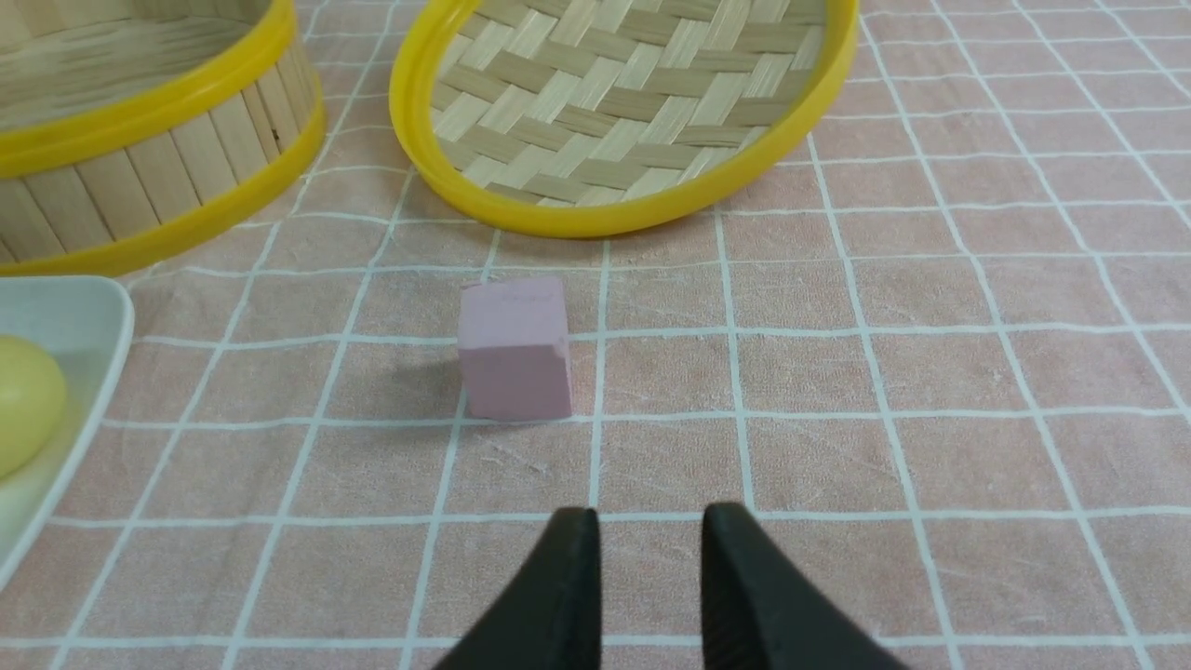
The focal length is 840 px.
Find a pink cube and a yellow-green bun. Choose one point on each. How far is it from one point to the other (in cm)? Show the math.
Pink cube: at (515, 349), depth ≈ 26.3 cm
Yellow-green bun: at (23, 399), depth ≈ 26.1 cm
Offset in the image plane ≈ 15.2 cm
Depth offset = 26.3 - 26.1 = 0.2 cm
Straight-line distance = √(offset in the image plane² + depth offset²) = √(15.2² + 0.2²) = 15.2 cm
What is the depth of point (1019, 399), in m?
0.282
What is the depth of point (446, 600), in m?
0.238
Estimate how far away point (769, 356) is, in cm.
30.2
